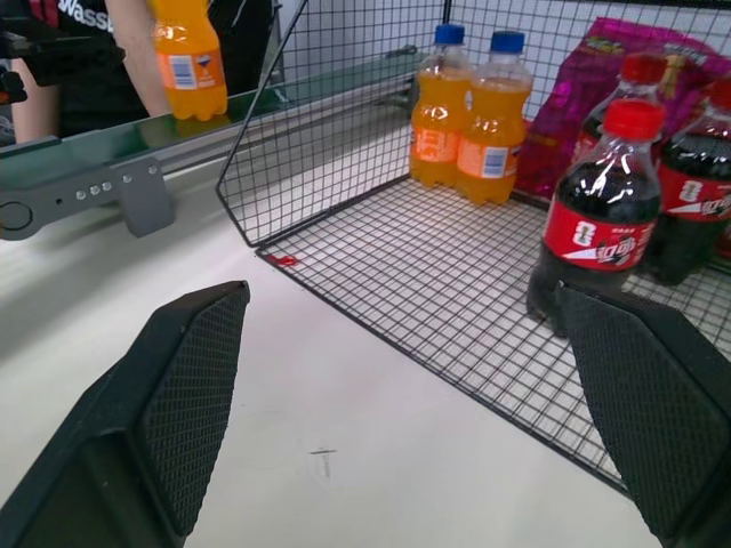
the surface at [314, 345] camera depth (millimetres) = 307
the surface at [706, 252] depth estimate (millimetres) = 351
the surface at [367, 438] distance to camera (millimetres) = 250
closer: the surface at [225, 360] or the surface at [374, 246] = surface at [225, 360]
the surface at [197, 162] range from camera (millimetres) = 447
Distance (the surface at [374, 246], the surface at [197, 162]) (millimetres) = 198
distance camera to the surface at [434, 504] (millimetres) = 222
